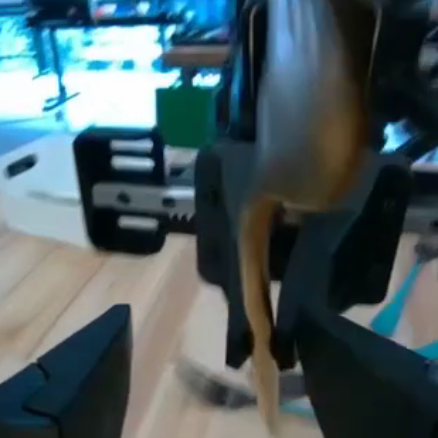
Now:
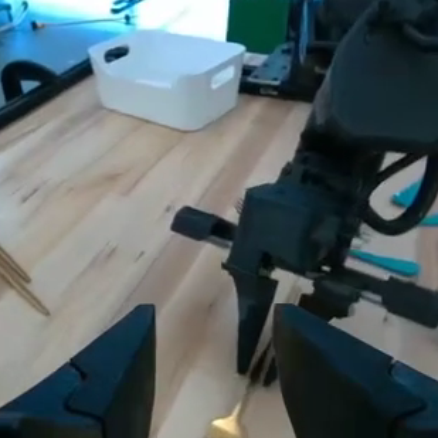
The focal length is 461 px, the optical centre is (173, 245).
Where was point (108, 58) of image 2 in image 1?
[14, 171]
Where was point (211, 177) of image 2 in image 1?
[143, 318]
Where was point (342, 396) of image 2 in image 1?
on the gripper
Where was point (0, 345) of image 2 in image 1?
out of view
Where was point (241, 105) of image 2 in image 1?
hidden
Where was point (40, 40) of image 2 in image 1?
out of view
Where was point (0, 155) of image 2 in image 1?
out of view
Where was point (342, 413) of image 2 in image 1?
on the gripper
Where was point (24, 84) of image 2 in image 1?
out of view
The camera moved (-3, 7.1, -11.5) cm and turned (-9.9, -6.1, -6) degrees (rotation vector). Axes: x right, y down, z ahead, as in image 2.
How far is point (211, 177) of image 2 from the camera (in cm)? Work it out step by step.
Same point in image 1: (143, 318)
Lens distortion: small
With the camera's turn undone = (143, 318) rotated by (9.9, 6.1, 6) degrees = (189, 237)
Parallax in y = 237 − 177 = 60 px
Pixels from centre = 237 − 245 = -8 px
Depth = (focal length × move down − pixels from centre × move ahead) ÷ parallax = (461 × 7.1 − (-8) × (-11.5)) ÷ 60 = (3273.1 − 92) ÷ 60 = 3181.1 ÷ 60 = 53.0 cm
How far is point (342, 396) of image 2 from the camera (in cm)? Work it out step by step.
Same point in image 1: it moves with the camera, so can't triangulate
Estimated depth ≈ 7.2 cm
